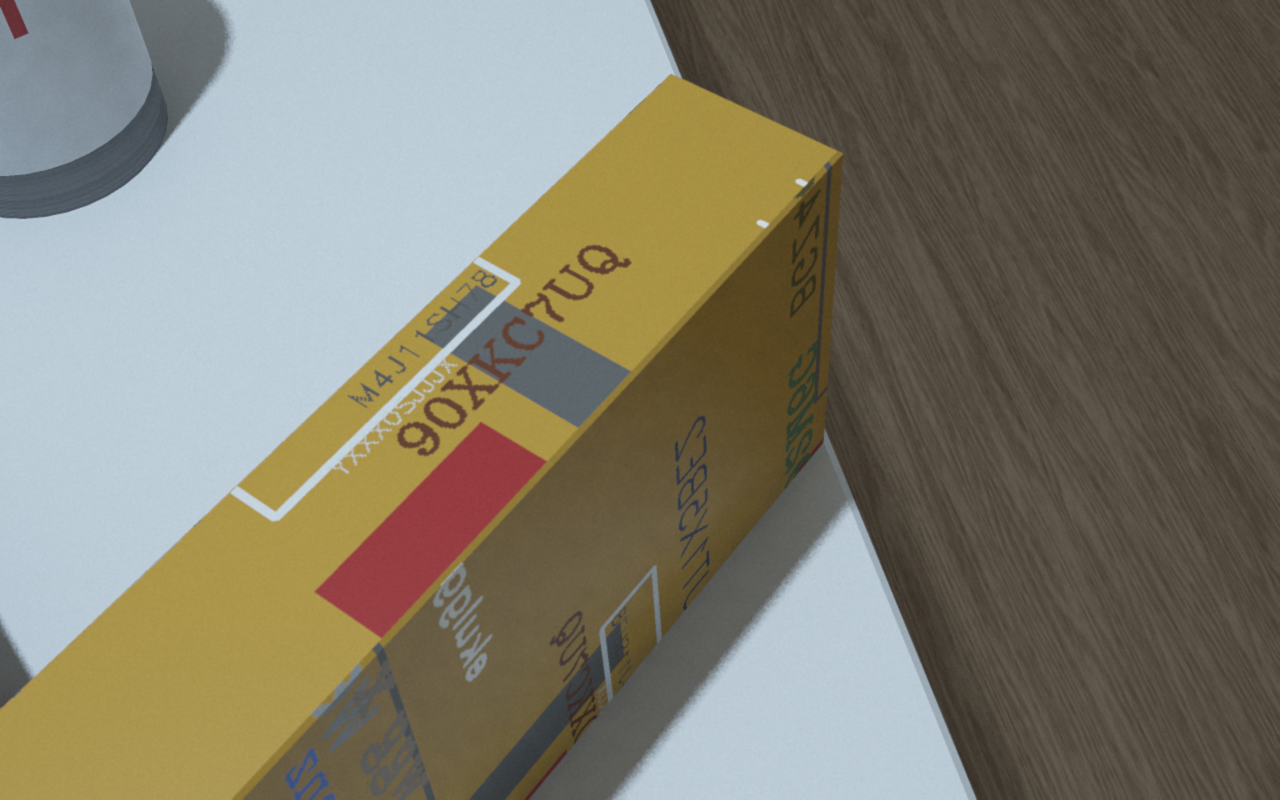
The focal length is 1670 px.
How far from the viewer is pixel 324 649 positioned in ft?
0.778

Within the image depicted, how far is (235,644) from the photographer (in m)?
0.238

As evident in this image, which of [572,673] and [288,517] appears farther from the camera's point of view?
[572,673]

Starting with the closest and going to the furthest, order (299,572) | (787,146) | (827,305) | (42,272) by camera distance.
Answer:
1. (299,572)
2. (787,146)
3. (827,305)
4. (42,272)

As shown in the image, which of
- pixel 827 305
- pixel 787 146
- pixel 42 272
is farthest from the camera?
pixel 42 272

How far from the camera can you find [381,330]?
0.389m

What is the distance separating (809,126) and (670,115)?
3.957 ft

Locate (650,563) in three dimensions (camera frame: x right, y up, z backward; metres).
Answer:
(0.002, -0.030, -0.310)

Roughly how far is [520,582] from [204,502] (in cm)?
12.2

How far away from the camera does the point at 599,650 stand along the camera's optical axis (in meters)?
0.309

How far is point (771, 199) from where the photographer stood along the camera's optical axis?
0.287 meters

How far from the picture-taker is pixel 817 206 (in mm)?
296

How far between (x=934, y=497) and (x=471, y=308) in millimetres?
996

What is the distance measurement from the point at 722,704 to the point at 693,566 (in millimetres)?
27

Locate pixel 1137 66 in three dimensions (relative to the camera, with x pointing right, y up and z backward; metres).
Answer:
(0.450, 0.302, -1.511)

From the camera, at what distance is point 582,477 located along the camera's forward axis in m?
0.267

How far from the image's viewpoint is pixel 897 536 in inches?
47.90

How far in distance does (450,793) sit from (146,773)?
2.67 inches

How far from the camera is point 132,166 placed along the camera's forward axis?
42.2 cm

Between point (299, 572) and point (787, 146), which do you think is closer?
point (299, 572)

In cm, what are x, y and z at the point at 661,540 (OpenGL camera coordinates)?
(0.4, -2.6, -30.9)

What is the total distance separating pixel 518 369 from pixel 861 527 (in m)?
0.112
